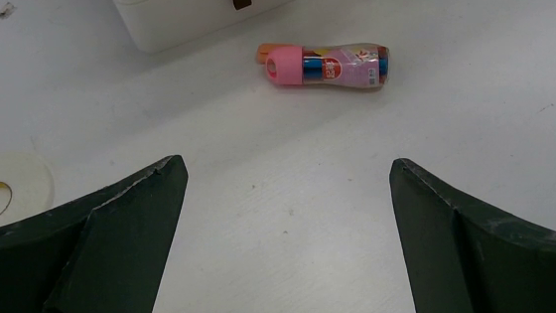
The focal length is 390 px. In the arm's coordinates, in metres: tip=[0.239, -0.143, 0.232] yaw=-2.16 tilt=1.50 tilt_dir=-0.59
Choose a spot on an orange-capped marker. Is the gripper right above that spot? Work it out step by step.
Orange-capped marker: pixel (260, 52)
Going straight down, the gripper lands at: (293, 292)
Gap right in the picture ≈ -0.043 m
Gap up in the picture ≈ 0.256 m
Picture right, in the arm's axes = (cos(yaw), sin(yaw)) = (cos(-2.16), sin(-2.16)) = (-0.556, -0.831)
Picture up, in the arm's axes = (-sin(yaw), cos(yaw)) = (0.831, -0.556)
Move = gap right × picture right + gap up × picture up = -0.043 × (-0.556, -0.831) + 0.256 × (0.831, -0.556) = (0.237, -0.107) m
Target = tip + move = (0.239, -0.143) + (0.237, -0.107) = (0.476, -0.250) m
Distance to move = √(0.237² + (-0.107)²) = 0.260 m
Lined up (within 0.02 m)? 0.260 ≥ 0.02, so no
